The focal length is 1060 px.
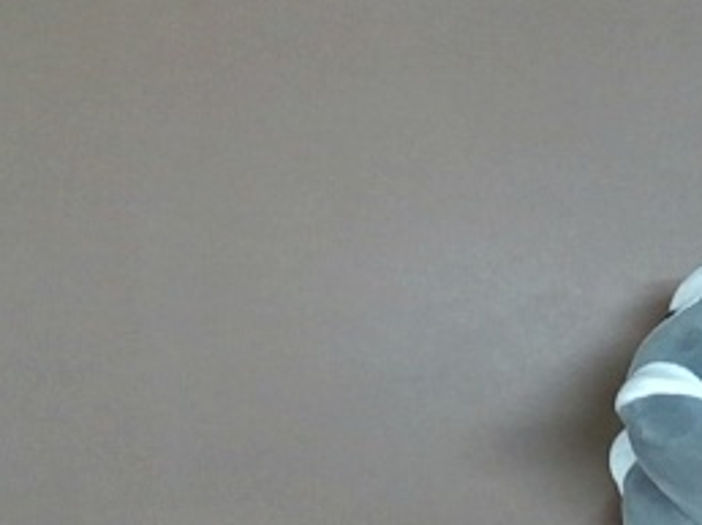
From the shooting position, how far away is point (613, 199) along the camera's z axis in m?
0.599

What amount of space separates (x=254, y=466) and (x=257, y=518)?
2.9 cm

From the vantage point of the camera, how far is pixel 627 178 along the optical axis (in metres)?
0.600

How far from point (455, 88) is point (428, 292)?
0.383 ft

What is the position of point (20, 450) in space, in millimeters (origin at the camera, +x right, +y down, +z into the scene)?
(-187, 107, 605)

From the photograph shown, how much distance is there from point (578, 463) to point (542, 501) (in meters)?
0.029

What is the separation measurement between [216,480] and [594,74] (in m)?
0.314

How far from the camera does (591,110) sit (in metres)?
0.607

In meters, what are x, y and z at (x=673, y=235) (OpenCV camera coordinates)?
(0.183, -0.015, 0.593)

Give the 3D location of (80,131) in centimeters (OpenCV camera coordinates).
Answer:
(-15.2, -7.2, 62.8)

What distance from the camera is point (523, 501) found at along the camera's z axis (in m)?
0.579

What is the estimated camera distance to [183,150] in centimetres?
62.1

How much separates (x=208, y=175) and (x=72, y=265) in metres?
0.092

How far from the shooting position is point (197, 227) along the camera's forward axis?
615 mm

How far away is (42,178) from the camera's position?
626 millimetres

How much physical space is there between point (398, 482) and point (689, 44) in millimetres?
299

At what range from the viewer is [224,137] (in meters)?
0.621

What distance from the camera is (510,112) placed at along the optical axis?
610 mm
